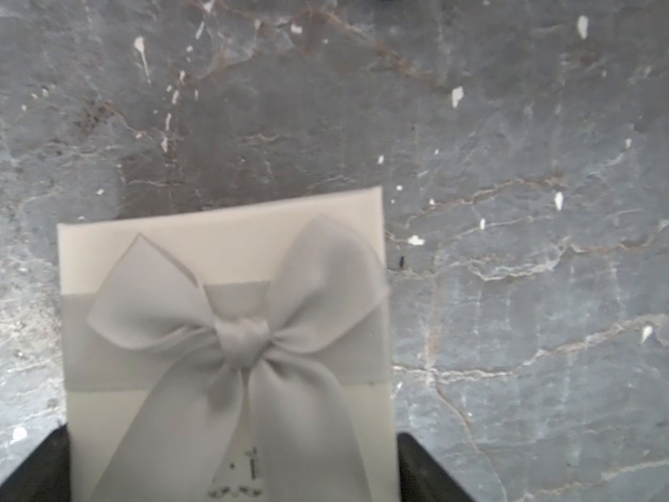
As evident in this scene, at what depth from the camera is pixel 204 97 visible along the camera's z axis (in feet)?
0.366

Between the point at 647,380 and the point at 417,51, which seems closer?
the point at 417,51

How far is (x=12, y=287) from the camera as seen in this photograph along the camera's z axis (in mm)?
102

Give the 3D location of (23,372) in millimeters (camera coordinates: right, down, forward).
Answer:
(-100, 37, 109)

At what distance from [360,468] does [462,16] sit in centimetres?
13.1

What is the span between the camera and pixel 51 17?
8.9 cm

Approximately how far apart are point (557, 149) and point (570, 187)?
1.6 centimetres

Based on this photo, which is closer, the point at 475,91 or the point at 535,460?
the point at 475,91

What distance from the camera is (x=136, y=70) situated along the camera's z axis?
10.2 cm

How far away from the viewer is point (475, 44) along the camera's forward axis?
144 millimetres

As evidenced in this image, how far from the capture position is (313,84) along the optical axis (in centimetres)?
12.4

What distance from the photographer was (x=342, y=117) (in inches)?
5.16

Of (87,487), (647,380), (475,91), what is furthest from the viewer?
(647,380)

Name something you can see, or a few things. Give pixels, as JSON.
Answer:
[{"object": "pale gift box", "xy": [227, 249]}]

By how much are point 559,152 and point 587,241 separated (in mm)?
39

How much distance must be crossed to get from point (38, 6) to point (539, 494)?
0.884ft

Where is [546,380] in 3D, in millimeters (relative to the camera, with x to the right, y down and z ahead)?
(86, 51, 198)

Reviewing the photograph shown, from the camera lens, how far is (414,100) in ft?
0.459
